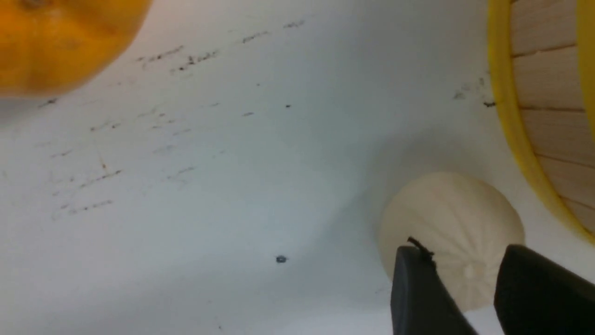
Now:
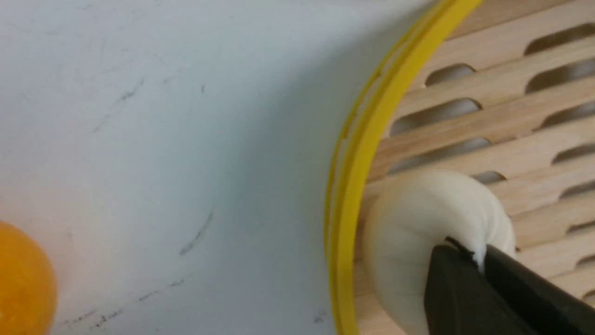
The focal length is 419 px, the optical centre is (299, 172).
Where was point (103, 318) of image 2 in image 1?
[194, 60]
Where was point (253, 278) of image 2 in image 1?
[391, 33]
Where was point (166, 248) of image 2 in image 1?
out of view
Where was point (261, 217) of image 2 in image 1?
out of view
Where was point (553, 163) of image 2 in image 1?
out of view
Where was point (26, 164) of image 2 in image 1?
out of view
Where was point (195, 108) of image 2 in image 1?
out of view
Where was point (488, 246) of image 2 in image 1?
on the gripper
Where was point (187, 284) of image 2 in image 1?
[309, 29]
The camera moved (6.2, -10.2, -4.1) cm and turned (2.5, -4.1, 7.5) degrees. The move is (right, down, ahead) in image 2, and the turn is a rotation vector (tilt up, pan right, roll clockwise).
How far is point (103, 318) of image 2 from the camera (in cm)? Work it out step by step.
Match in image 1: (194, 60)
Lens distortion: small
Without the rotation = (194, 60) rotated by (-2.5, 4.1, -7.5) degrees = (214, 93)
Shift in y = 93 - 318 = -225 px
Pixels from centre = 93 - 172 = -79 px
Depth = (focal length * move down - pixels from centre * move ahead) / shift = (419 * (-10.2) - (-79) * (-4.1)) / (-225) = (-4273.8 - 323.9) / (-225) = -4597.7 / (-225) = 20.4 cm
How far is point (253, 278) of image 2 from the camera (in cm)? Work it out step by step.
Match in image 1: (391, 33)
Lens distortion: small
Without the rotation = (391, 33) rotated by (-2.5, 4.1, -7.5) degrees = (403, 38)
Shift in y = 38 - 278 = -240 px
Pixels from centre = 38 - 172 = -134 px
Depth = (focal length * move down - pixels from centre * move ahead) / shift = (419 * (-10.2) - (-134) * (-4.1)) / (-240) = (-4273.8 - 549.4) / (-240) = -4823.2 / (-240) = 20.1 cm
